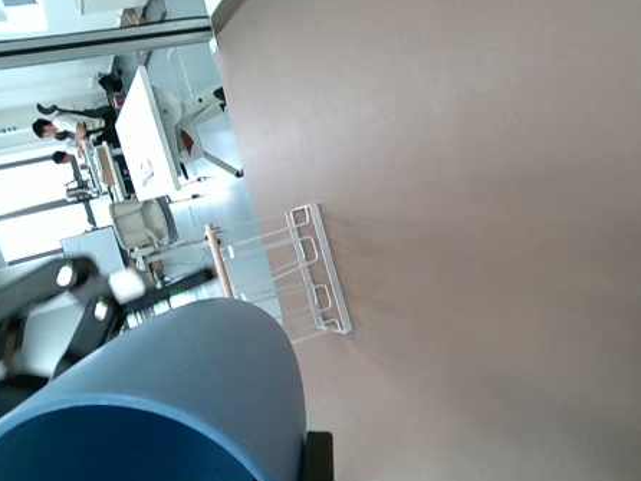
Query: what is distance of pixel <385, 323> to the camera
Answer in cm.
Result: 83.5 cm, roughly.
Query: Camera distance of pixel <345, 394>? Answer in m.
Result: About 1.085 m from the camera.
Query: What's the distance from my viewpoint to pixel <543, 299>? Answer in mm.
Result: Somewhere near 513 mm.
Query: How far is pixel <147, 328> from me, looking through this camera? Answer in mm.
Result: Its depth is about 146 mm.
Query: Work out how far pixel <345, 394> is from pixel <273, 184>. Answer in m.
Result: It comes to 0.439 m.
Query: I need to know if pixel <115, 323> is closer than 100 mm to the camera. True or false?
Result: False
